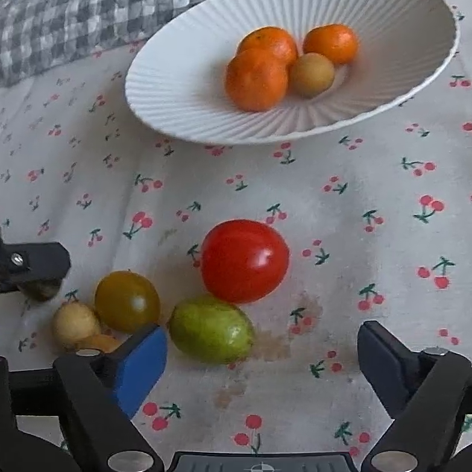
### narrower than 3 inches, the red tomato? (yes/no)
yes

### Please report the distance between the lens and the red tomato. [inches]
7.2 inches

